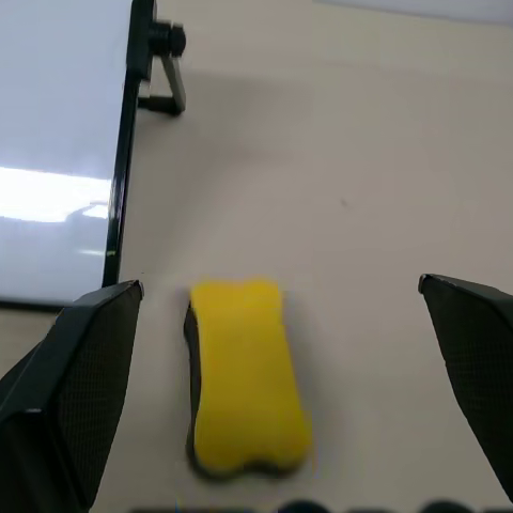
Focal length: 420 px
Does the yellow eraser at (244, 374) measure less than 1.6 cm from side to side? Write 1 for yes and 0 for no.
0
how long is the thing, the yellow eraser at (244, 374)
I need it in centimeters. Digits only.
7.2
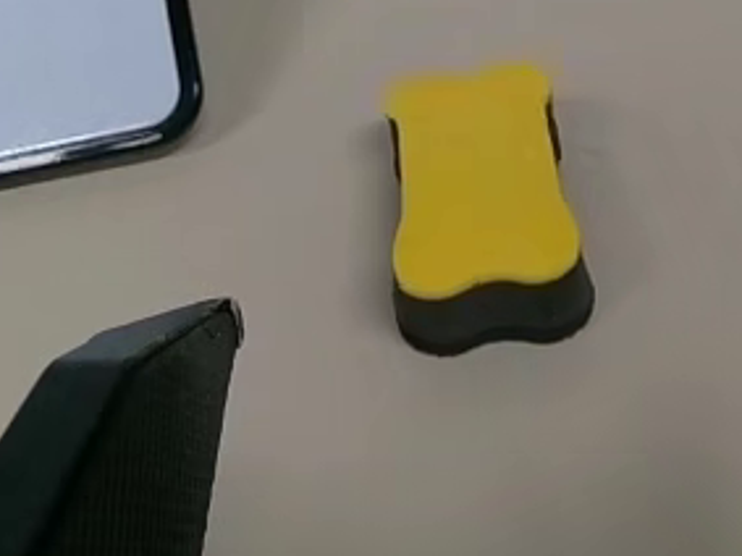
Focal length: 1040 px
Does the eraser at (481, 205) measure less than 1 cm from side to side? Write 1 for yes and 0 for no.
0
